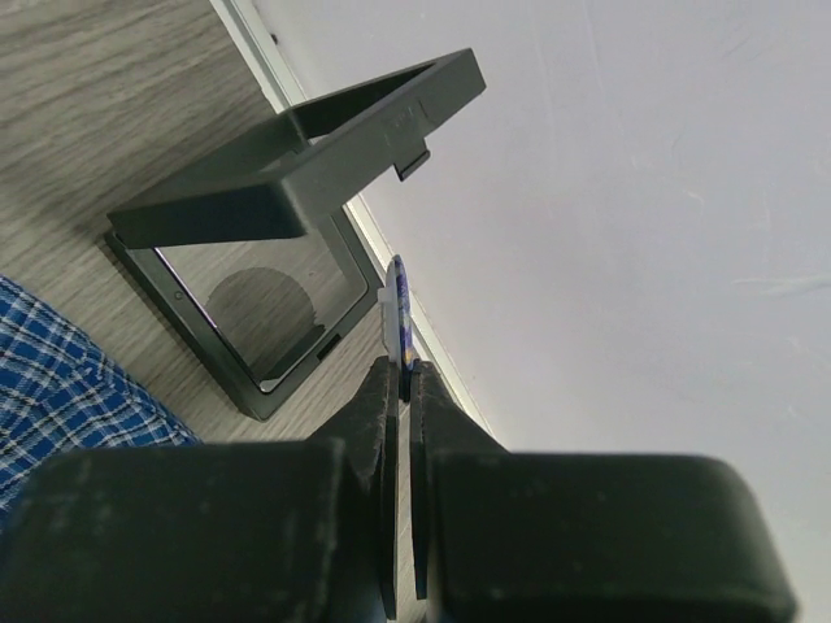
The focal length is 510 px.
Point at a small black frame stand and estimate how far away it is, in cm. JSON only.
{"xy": [281, 182], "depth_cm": 7.9}
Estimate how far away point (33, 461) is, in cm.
11.0
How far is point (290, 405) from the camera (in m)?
0.175
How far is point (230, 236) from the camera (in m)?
0.093
